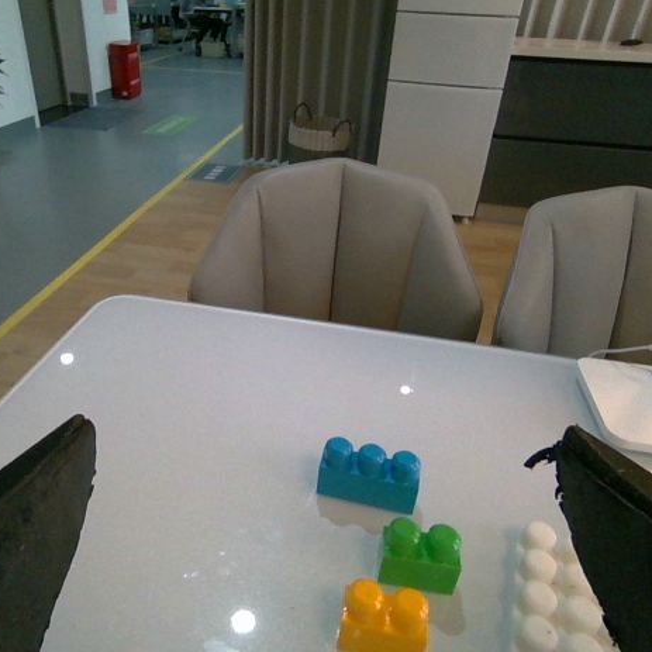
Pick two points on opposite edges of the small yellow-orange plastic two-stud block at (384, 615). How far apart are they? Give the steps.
Physical size ≈ 6.0 cm
Edge pixels: (341, 615), (428, 615)
Size in pixels = 428 - 341 = 87 px
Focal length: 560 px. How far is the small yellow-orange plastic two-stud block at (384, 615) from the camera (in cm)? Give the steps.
Distance = focal length × physical size / size in pixels = 560 × 6.0 / 87 = 38.6 cm
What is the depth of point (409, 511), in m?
0.529
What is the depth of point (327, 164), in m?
0.877
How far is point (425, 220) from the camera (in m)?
0.849
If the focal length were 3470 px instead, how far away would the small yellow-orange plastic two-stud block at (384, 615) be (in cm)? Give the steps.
Distance = focal length × physical size / size in pixels = 3470 × 6.0 / 87 = 239.3 cm
